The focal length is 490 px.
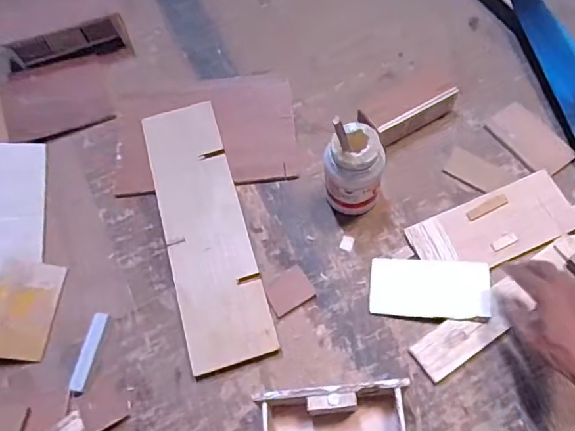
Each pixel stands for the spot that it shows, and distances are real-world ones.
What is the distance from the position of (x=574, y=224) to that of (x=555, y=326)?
260 millimetres

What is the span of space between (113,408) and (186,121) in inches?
16.69

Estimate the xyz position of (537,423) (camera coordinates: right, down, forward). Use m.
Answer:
(0.306, 0.254, 0.575)

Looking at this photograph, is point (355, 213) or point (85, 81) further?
point (85, 81)

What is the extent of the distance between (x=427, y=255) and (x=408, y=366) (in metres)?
0.153

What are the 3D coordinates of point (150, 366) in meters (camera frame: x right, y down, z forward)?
(-0.176, 0.197, 0.649)

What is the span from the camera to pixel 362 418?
573 mm

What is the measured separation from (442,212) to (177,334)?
1.341 ft

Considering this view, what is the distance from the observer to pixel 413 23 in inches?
34.08

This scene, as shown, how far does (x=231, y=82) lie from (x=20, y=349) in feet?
1.612

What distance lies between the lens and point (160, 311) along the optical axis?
678 millimetres

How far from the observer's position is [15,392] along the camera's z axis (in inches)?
25.19

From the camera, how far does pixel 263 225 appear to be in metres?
0.719

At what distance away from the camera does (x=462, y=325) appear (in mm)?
615

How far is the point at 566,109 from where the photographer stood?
0.727m

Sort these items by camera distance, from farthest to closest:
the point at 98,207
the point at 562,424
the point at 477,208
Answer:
the point at 98,207 → the point at 477,208 → the point at 562,424

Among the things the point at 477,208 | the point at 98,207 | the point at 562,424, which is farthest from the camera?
the point at 98,207

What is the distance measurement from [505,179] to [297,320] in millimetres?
382

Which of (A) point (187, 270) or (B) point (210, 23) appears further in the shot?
(B) point (210, 23)

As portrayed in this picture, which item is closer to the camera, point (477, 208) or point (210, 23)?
point (477, 208)

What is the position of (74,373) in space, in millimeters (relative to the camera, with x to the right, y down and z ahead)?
(-268, 200, 640)

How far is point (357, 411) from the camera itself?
0.576 meters

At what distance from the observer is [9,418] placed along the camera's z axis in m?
0.611
